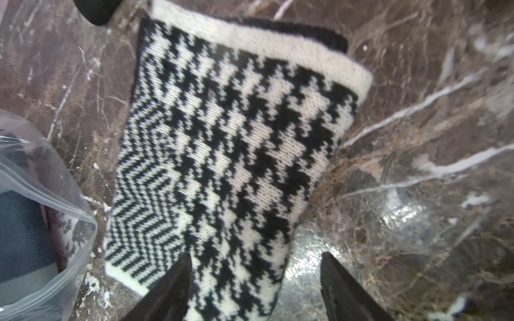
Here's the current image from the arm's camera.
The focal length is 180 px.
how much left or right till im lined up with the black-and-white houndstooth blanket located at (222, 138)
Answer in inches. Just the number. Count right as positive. -0.9
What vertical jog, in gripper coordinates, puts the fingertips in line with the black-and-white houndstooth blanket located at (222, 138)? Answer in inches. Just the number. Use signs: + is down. -1.8
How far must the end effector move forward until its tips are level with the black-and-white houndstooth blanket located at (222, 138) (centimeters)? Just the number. 5.4
